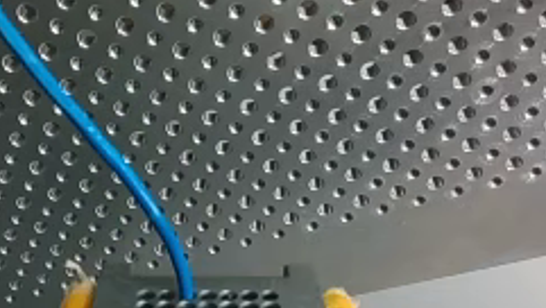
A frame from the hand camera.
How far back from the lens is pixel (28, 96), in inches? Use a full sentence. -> From the lens, pixel (28, 96) is about 13.2 in away.
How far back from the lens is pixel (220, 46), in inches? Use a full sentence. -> From the lens, pixel (220, 46) is about 12.7 in away.
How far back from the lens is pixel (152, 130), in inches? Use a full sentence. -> From the lens, pixel (152, 130) is about 13.7 in away.
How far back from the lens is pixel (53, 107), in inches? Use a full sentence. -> From the lens, pixel (53, 107) is about 13.2 in away.
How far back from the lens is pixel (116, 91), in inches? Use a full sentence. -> From the lens, pixel (116, 91) is about 13.1 in away.
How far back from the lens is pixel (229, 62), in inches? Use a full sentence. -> From the lens, pixel (229, 62) is about 12.9 in away.
